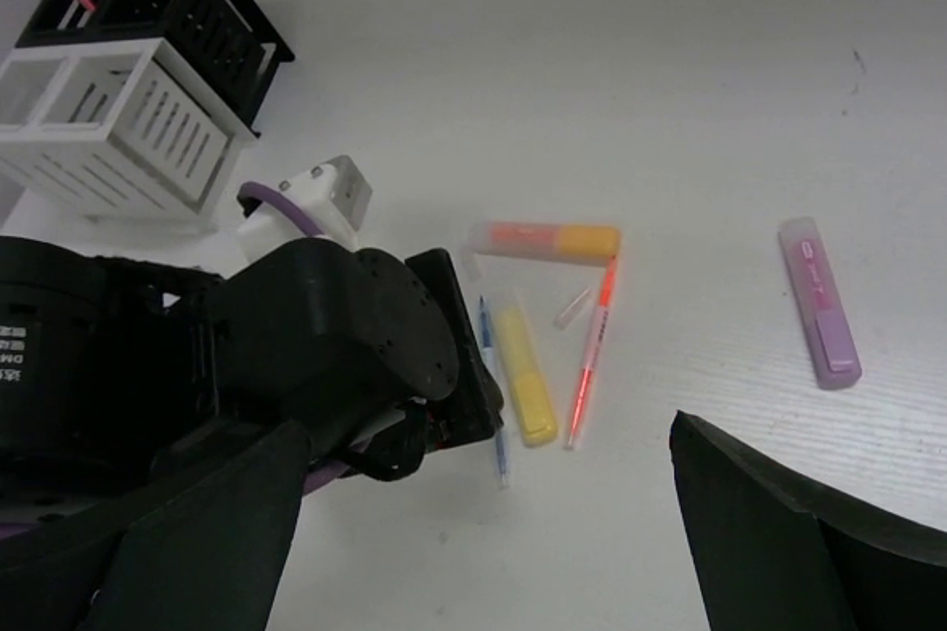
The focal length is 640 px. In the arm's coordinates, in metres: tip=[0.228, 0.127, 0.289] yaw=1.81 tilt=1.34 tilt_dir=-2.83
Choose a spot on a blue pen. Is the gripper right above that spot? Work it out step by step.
Blue pen: pixel (483, 312)
Spot straight below the gripper: (631, 569)
Error right in the picture ≈ -0.093 m
Error up in the picture ≈ 0.188 m
Picture right, in the arm's axes = (cos(yaw), sin(yaw)) = (cos(1.81), sin(1.81)) = (-0.237, 0.972)
Picture up, in the arm's axes = (-sin(yaw), cos(yaw)) = (-0.972, -0.237)
Move = error right · picture right + error up · picture up = -0.093 · (-0.237, 0.972) + 0.188 · (-0.972, -0.237) = (-0.161, -0.135) m
Goal = tip + move = (0.228, 0.127) + (-0.161, -0.135) = (0.067, -0.008) m
Distance to move = √((-0.161)² + (-0.135)²) = 0.210 m
Lined up (within 0.02 m)? 0.210 ≥ 0.02, so no
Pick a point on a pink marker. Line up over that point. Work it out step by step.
Pink marker: pixel (825, 328)
Spot straight below the gripper: (631, 569)
Error right in the picture ≈ 0.133 m
Error up in the picture ≈ 0.133 m
Picture right, in the arm's axes = (cos(yaw), sin(yaw)) = (cos(1.81), sin(1.81)) = (-0.237, 0.972)
Picture up, in the arm's axes = (-sin(yaw), cos(yaw)) = (-0.972, -0.237)
Move = error right · picture right + error up · picture up = 0.133 · (-0.237, 0.972) + 0.133 · (-0.972, -0.237) = (-0.161, 0.098) m
Goal = tip + move = (0.228, 0.127) + (-0.161, 0.098) = (0.067, 0.225) m
Distance to move = √((-0.161)² + 0.098²) = 0.188 m
Lined up already (within 0.02 m)? 0.188 ≥ 0.02, so no
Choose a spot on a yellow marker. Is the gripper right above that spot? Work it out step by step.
Yellow marker: pixel (530, 397)
Spot straight below the gripper: (631, 569)
Error right in the picture ≈ -0.056 m
Error up in the picture ≈ 0.111 m
Picture right, in the arm's axes = (cos(yaw), sin(yaw)) = (cos(1.81), sin(1.81)) = (-0.237, 0.972)
Picture up, in the arm's axes = (-sin(yaw), cos(yaw)) = (-0.972, -0.237)
Move = error right · picture right + error up · picture up = -0.056 · (-0.237, 0.972) + 0.111 · (-0.972, -0.237) = (-0.095, -0.081) m
Goal = tip + move = (0.228, 0.127) + (-0.095, -0.081) = (0.133, 0.046) m
Distance to move = √((-0.095)² + (-0.081)²) = 0.125 m
Lined up (within 0.02 m)? 0.125 ≥ 0.02, so no
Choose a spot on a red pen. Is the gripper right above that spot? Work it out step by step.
Red pen: pixel (597, 325)
Spot straight below the gripper: (631, 569)
Error right in the picture ≈ -0.008 m
Error up in the picture ≈ 0.164 m
Picture right, in the arm's axes = (cos(yaw), sin(yaw)) = (cos(1.81), sin(1.81)) = (-0.237, 0.972)
Picture up, in the arm's axes = (-sin(yaw), cos(yaw)) = (-0.972, -0.237)
Move = error right · picture right + error up · picture up = -0.008 · (-0.237, 0.972) + 0.164 · (-0.972, -0.237) = (-0.158, -0.047) m
Goal = tip + move = (0.228, 0.127) + (-0.158, -0.047) = (0.070, 0.080) m
Distance to move = √((-0.158)² + (-0.047)²) = 0.165 m
Lined up (within 0.02 m)? 0.165 ≥ 0.02, so no
